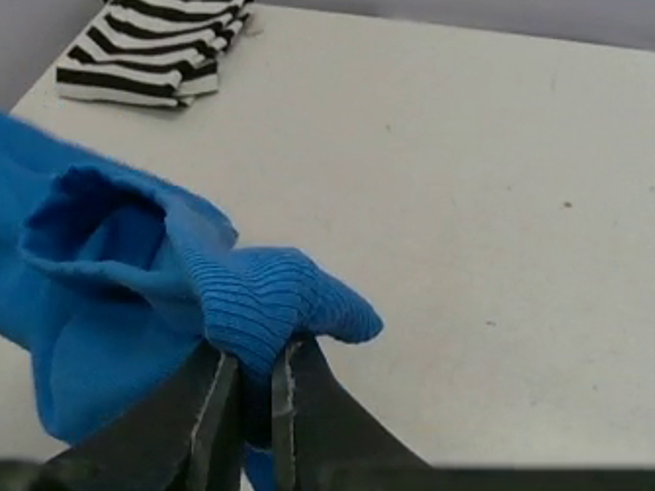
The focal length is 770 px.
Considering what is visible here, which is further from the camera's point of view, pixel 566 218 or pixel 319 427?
pixel 566 218

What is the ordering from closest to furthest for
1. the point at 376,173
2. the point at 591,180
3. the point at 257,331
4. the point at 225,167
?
the point at 257,331, the point at 591,180, the point at 376,173, the point at 225,167

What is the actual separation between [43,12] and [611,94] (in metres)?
0.769

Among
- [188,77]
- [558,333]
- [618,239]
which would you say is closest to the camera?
[558,333]

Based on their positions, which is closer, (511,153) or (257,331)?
(257,331)

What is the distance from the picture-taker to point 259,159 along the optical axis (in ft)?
2.706

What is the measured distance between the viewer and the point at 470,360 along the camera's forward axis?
0.628m

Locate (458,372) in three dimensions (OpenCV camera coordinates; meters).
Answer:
(0.106, 0.103, 0.625)

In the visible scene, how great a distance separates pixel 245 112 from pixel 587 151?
0.375 meters

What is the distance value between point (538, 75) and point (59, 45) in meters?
0.693

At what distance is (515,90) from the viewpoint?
31.52 inches

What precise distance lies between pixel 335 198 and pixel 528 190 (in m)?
0.185

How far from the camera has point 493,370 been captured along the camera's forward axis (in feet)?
2.031

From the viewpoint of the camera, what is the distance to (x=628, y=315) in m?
0.621

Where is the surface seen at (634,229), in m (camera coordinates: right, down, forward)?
(0.264, -0.013, 0.668)

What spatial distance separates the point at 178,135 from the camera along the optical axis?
87.7 centimetres

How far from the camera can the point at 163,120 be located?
0.901m

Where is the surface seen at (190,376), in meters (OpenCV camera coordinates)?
(-0.019, 0.018, 0.105)

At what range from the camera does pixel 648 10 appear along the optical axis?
77.4 centimetres

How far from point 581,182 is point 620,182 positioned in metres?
0.033

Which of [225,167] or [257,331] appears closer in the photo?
[257,331]

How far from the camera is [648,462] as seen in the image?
1.804 ft

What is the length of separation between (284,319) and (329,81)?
773 mm
